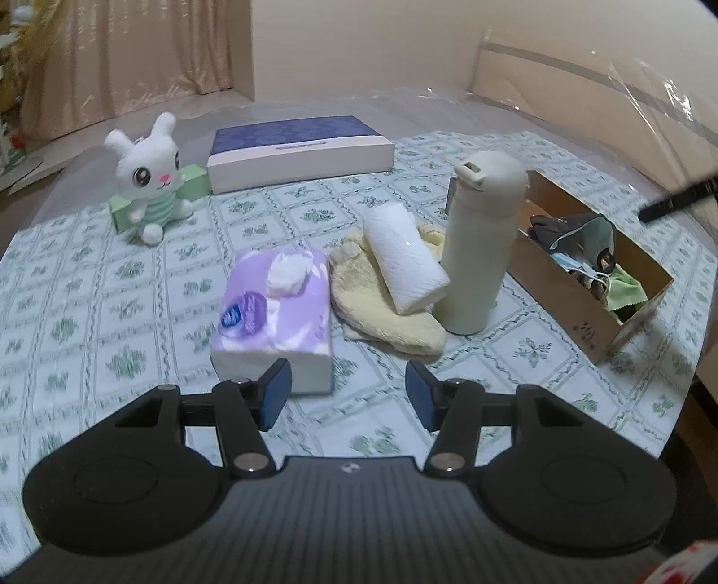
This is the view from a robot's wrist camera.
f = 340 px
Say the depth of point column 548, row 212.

54.5 cm.

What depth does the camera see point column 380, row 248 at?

34.9 cm.

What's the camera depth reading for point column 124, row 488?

4.2 cm.

